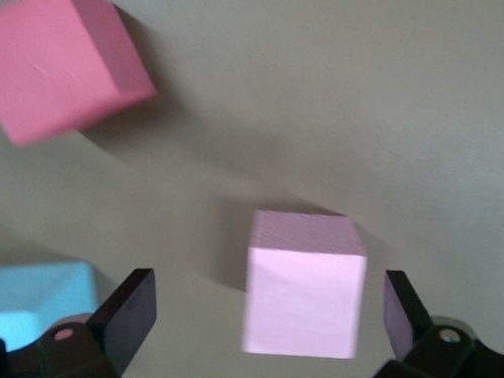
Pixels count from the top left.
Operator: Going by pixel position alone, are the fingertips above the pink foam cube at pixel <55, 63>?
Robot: No
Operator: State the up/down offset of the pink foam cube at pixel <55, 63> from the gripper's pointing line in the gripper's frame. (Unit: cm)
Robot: 9.9 centimeters up
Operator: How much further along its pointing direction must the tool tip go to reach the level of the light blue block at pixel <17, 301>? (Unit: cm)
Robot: 4.9 centimeters
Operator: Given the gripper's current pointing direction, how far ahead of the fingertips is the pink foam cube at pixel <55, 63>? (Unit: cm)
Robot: 2.8 centimeters
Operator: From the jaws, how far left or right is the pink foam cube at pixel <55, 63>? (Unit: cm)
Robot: 10.3 centimeters left
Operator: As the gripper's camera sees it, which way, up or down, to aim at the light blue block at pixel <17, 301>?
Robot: Down
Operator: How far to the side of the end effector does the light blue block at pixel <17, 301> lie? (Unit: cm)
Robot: 14.5 centimeters left
